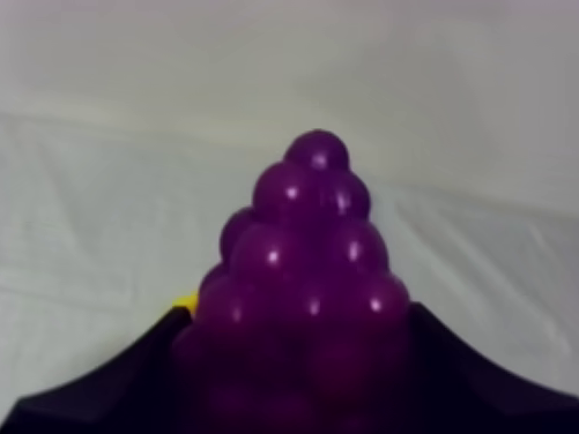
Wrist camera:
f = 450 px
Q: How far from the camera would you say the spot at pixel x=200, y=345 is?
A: approximately 10.6 centimetres
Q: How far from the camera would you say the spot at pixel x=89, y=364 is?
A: approximately 33.3 centimetres
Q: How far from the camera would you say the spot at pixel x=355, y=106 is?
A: approximately 44.0 centimetres
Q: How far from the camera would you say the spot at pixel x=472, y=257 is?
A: approximately 48.6 centimetres
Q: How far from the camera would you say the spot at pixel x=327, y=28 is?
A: approximately 36.7 centimetres
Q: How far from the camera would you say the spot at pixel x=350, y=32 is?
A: approximately 37.0 centimetres
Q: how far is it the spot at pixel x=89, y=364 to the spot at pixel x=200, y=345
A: approximately 28.4 centimetres
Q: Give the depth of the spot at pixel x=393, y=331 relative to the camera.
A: approximately 10.8 centimetres
